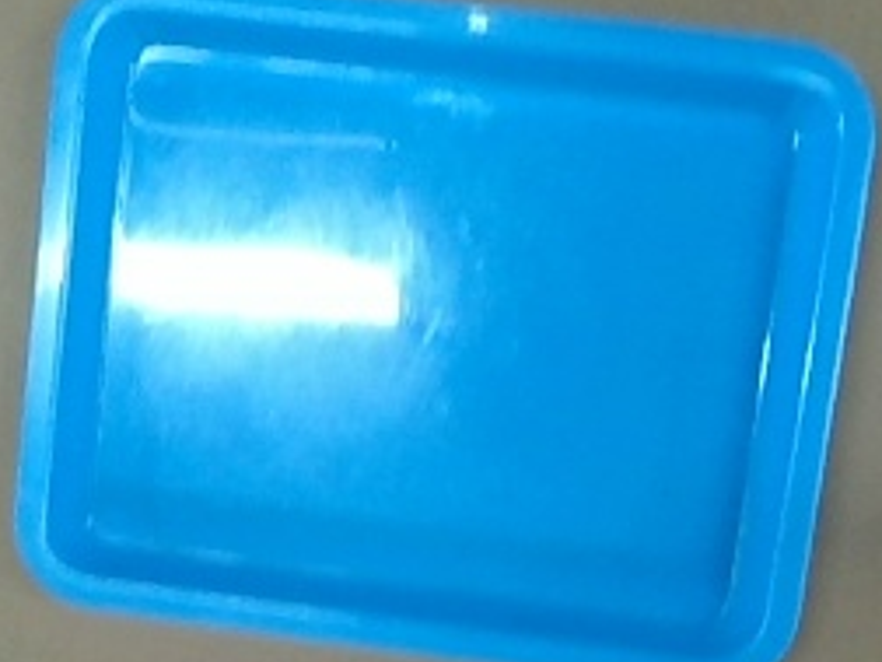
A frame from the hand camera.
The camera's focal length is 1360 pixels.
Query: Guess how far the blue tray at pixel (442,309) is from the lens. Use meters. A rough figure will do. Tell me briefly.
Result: Looking through the camera, the blue tray at pixel (442,309) is about 0.58m away.
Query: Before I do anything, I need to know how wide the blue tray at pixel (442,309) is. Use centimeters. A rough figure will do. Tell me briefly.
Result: Width-wise, the blue tray at pixel (442,309) comes in at 33cm.
